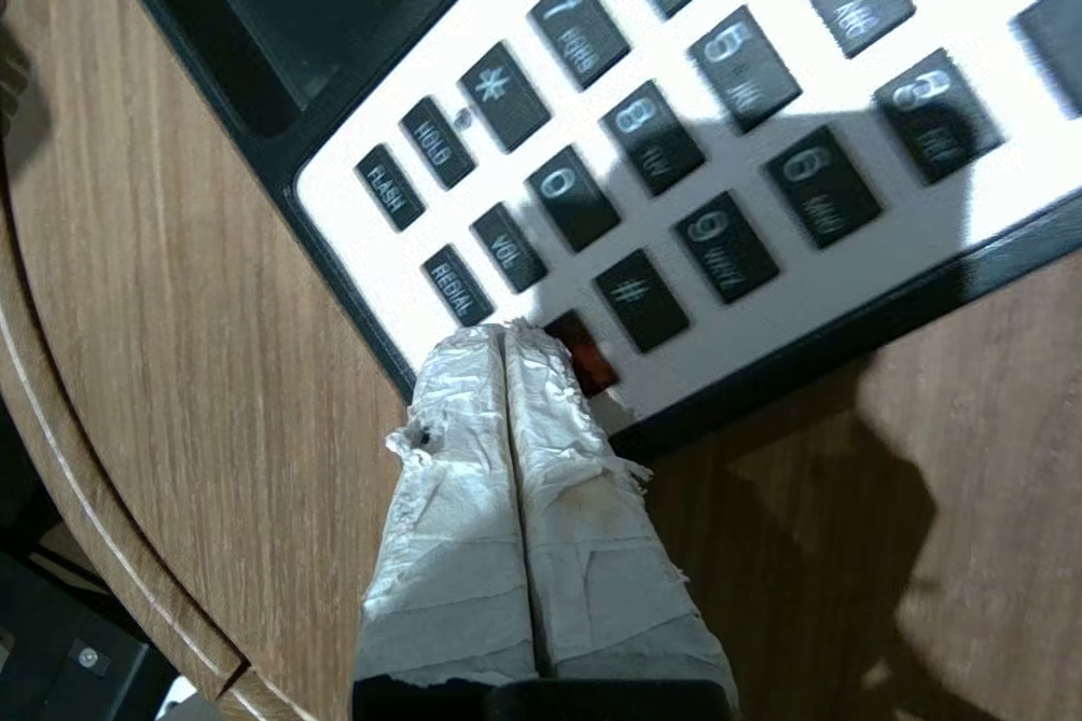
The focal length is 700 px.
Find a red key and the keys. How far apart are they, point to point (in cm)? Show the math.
Red key: at (584, 351), depth ≈ 11.6 cm
Keys: at (587, 204), depth ≈ 10.9 cm
Offset across the image ≈ 2.3 cm
Depth offset = 11.6 − 10.9 = 0.7 cm
Total distance = √(offset across the image² + depth offset²) = √(2.3² + 0.7²) = 2.4 cm
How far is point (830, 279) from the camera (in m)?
0.098
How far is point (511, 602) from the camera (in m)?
0.075
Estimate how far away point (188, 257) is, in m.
0.170
